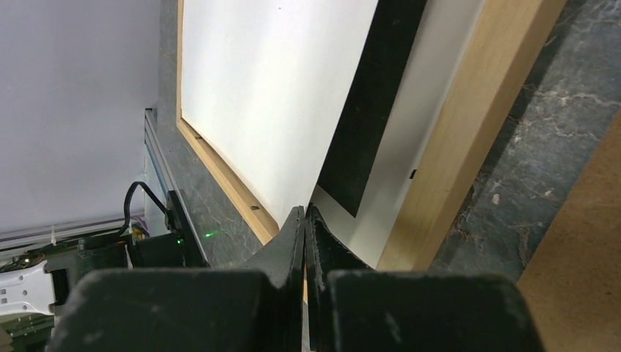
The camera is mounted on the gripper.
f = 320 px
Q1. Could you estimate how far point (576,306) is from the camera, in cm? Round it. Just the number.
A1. 9

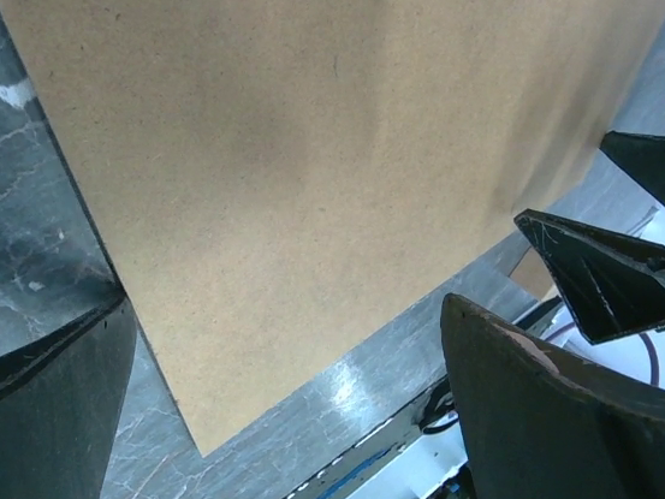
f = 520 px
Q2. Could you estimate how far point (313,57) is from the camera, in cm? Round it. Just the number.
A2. 14

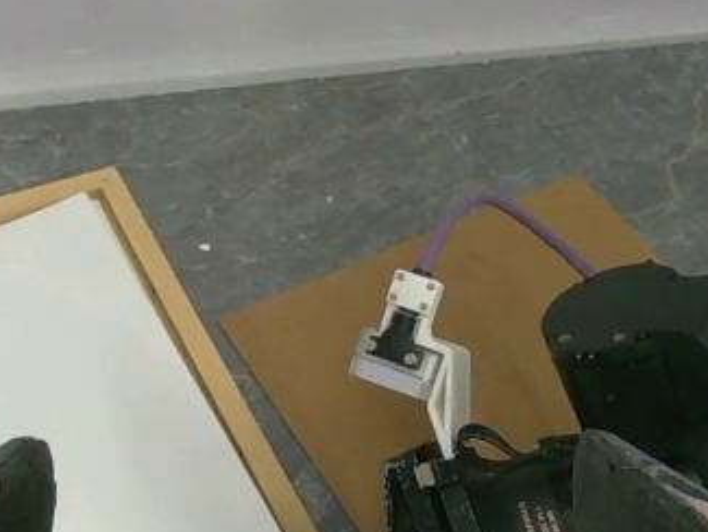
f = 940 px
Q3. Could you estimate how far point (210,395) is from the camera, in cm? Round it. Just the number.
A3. 54

